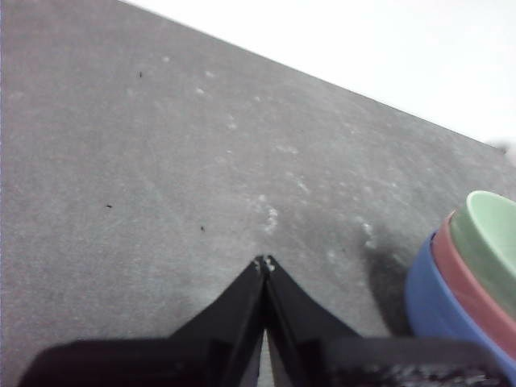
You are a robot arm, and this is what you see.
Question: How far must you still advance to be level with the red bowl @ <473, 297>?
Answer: 8.0 cm

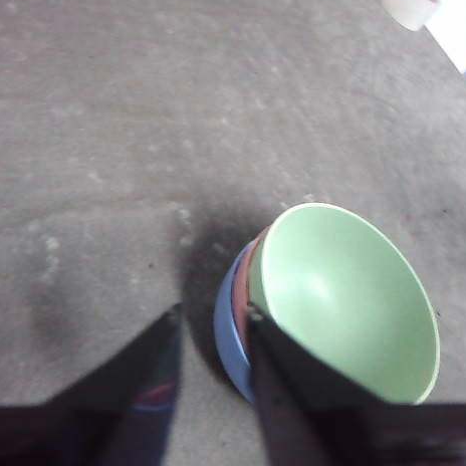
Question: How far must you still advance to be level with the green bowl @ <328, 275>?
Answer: 23.3 cm

